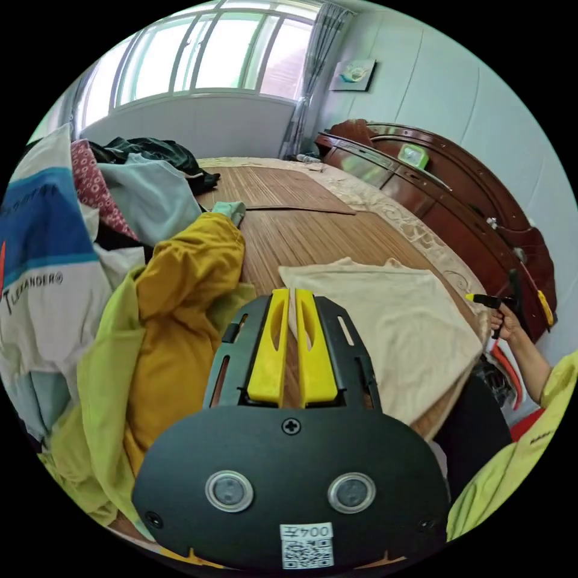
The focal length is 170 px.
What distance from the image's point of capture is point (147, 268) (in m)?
0.18

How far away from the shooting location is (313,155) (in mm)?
1667

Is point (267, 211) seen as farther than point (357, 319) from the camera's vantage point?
Yes

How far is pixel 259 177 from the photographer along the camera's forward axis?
903 mm

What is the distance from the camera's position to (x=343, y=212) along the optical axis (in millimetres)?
815

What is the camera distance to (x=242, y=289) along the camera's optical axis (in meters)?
0.33

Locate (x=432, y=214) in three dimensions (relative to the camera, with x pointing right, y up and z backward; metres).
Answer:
(0.940, 0.529, -0.822)

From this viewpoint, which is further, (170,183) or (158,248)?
(170,183)

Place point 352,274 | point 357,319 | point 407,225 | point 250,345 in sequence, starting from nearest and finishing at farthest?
point 250,345, point 357,319, point 352,274, point 407,225

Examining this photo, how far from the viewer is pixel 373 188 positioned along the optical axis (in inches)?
43.37

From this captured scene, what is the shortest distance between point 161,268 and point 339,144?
80.17 inches

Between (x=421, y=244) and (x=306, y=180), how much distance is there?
35.00 inches

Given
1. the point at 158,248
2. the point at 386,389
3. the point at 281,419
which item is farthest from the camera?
the point at 386,389

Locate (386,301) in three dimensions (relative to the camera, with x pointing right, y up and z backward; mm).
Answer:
(273, -25, -446)

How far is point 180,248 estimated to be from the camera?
0.21 m

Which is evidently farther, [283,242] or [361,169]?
[361,169]

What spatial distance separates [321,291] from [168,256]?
0.32 metres

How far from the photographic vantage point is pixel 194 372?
0.19 meters

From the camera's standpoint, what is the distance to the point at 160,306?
0.639 ft

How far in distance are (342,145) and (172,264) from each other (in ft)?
6.51

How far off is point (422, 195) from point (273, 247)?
117.0 centimetres

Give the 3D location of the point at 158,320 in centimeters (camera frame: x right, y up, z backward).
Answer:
(-19.5, -4.0, -20.1)

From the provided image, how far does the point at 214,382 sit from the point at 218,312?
24.2cm
